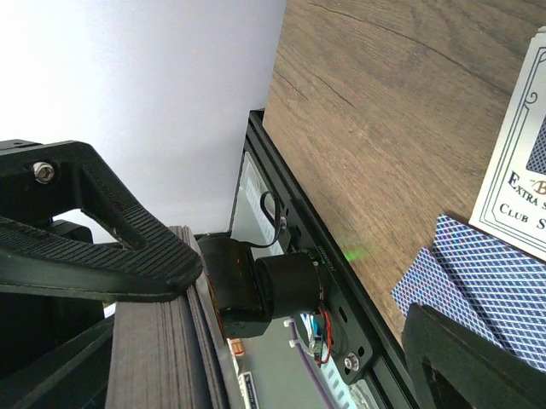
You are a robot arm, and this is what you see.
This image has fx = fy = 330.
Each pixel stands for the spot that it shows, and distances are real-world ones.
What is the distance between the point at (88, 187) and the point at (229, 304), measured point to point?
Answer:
0.181 meters.
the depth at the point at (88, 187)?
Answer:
0.113 meters.
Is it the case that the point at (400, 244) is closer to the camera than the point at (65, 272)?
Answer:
No.
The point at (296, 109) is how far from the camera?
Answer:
0.388 meters.
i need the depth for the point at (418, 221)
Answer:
0.229 meters.
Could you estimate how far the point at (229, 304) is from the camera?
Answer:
0.269 meters.
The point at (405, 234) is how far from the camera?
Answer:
0.241 meters.
